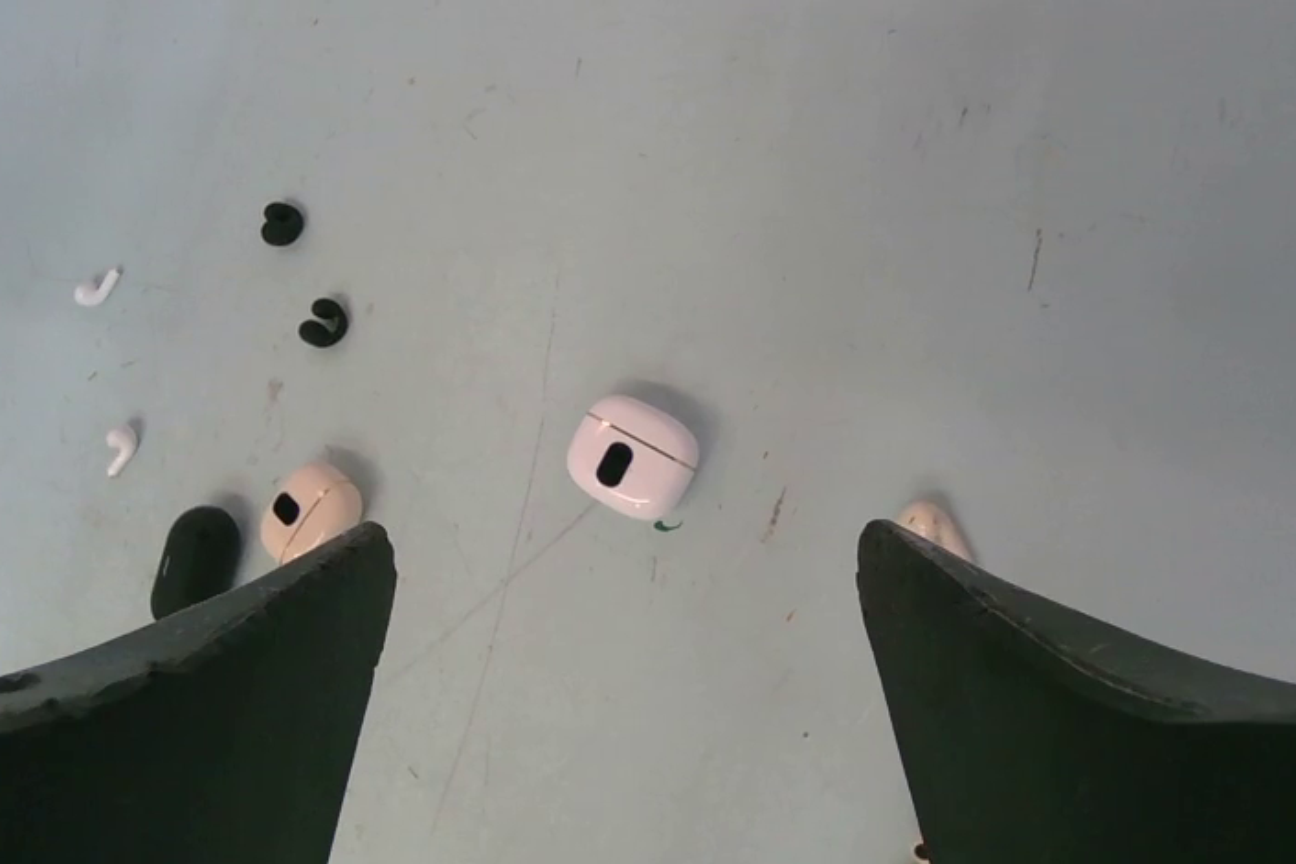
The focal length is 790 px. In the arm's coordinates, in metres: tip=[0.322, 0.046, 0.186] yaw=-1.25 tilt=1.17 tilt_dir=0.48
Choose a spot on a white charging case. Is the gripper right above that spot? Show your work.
White charging case: pixel (632, 459)
Going straight down, the gripper lands at: (790, 593)
Error right in the picture ≈ -0.056 m
Error up in the picture ≈ 0.054 m
Picture right, in the arm's axes = (cos(yaw), sin(yaw)) = (cos(-1.25), sin(-1.25)) = (0.315, -0.949)
Picture up, in the arm's axes = (-sin(yaw), cos(yaw)) = (0.949, 0.315)
Move = error right × picture right + error up × picture up = -0.056 × (0.315, -0.949) + 0.054 × (0.949, 0.315) = (0.034, 0.070) m
Goal = tip + move = (0.322, 0.046) + (0.034, 0.070) = (0.356, 0.116) m
Distance to move = √(0.034² + 0.070²) = 0.078 m
Lined up (within 0.02 m)? 0.078 ≥ 0.02, so no
